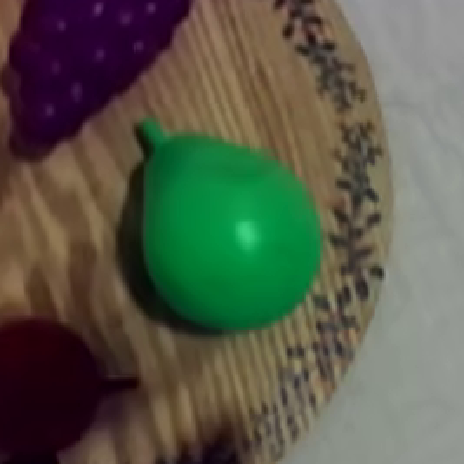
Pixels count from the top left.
the pear - width - 6.5 cm
the grapes range from camera - 23.4 cm
the pear depth (from camera) - 22.8 cm
range to the small red fruit - 22.3 cm
